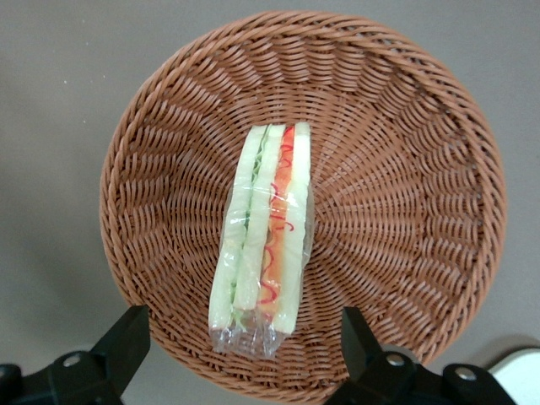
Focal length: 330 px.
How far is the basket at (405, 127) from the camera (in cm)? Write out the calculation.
True span ≈ 29.0 cm
Edge pixels: (112, 274), (491, 132)
Span in the image = √((491 − 112)² + (274 − 132)²) = 405 px
Distance = focal length × true span ÷ span in the image = 330 × 29.0 ÷ 405 = 23.6 cm
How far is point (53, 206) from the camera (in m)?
0.312
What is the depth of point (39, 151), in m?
0.302
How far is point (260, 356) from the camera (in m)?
0.178
